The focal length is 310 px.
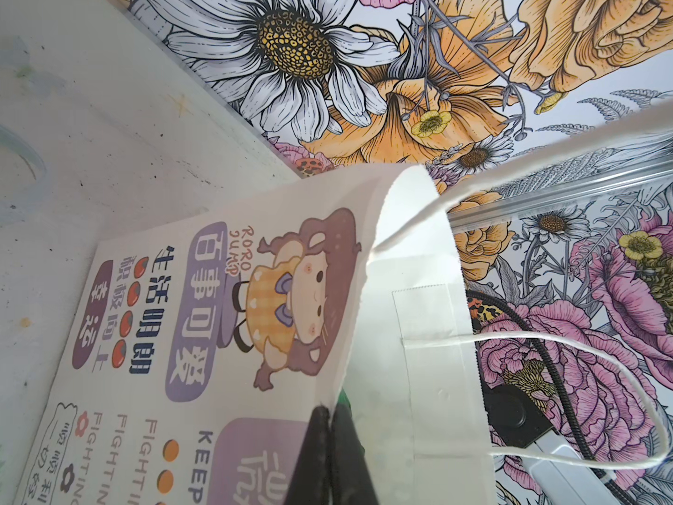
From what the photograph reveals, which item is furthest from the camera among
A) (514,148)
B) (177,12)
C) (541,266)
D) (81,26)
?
(541,266)

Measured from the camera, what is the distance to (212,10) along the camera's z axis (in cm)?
36.3

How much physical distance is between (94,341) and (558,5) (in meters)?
0.572

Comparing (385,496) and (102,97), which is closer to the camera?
(385,496)

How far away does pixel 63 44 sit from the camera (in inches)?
10.85

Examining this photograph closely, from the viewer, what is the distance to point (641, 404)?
22.93 inches

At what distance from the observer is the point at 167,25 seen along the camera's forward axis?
0.377 metres

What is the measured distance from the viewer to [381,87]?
468 mm

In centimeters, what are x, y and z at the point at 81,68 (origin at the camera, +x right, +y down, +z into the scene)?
(-23.7, -16.0, 28.6)

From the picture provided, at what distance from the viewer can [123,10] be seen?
1.158 ft

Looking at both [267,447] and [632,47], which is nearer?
[267,447]

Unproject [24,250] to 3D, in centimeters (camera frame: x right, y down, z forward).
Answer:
(-22.8, -0.1, 22.6)

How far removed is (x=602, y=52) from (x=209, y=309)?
586 millimetres

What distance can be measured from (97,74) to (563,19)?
0.537 m

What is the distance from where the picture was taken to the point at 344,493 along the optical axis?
0.065m

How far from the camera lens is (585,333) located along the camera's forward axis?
2.126 ft

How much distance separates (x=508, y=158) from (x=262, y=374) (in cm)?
65.8

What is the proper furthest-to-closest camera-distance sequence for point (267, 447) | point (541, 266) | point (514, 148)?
point (541, 266) → point (514, 148) → point (267, 447)

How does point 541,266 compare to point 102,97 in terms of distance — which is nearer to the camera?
point 102,97

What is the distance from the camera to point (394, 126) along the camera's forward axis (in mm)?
539

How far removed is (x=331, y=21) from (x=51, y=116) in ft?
1.005

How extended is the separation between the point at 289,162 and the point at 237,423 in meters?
0.531

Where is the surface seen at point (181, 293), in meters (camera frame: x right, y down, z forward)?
(-0.089, 0.021, 0.179)
